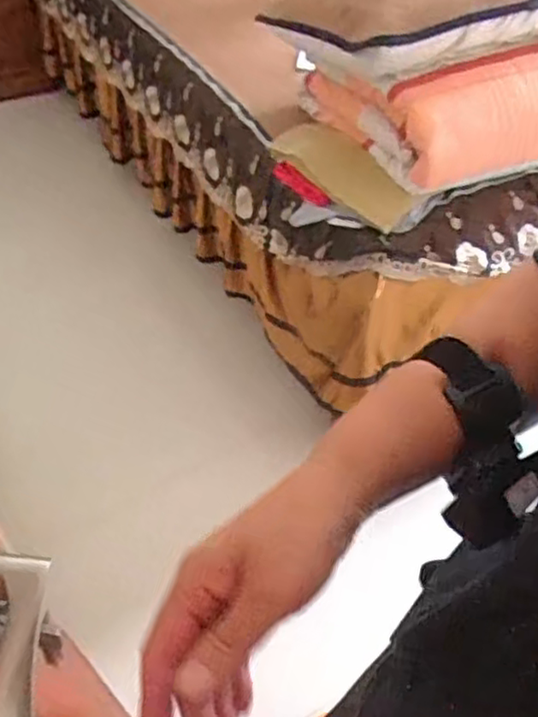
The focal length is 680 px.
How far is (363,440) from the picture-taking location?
322 mm

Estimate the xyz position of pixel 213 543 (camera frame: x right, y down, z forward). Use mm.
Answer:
(-25, 85, 305)

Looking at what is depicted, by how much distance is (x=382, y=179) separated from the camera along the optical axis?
1.286 m

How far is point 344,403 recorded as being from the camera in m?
1.353

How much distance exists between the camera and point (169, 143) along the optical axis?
5.729ft

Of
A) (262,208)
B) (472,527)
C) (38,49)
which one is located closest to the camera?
(472,527)

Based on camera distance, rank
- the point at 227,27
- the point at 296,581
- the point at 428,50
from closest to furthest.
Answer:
1. the point at 296,581
2. the point at 428,50
3. the point at 227,27

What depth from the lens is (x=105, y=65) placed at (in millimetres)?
1918

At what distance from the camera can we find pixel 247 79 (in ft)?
5.125

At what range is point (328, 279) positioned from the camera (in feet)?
4.275

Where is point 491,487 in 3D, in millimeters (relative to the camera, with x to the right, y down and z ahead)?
(117, 68, 341)

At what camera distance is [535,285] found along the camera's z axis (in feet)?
4.187

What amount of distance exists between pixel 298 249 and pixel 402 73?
34.8cm

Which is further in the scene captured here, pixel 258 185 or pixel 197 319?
pixel 197 319

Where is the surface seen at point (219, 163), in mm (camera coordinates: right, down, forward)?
(-101, -413, 1533)

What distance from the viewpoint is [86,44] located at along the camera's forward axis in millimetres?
1987

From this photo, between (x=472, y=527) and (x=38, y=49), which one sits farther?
(x=38, y=49)

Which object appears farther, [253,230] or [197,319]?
[197,319]

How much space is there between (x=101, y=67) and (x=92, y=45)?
0.067 m

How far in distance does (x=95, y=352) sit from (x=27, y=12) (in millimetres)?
1127

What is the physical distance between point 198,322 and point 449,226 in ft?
2.549

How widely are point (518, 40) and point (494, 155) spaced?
206mm

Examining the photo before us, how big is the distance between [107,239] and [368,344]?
83.9 cm
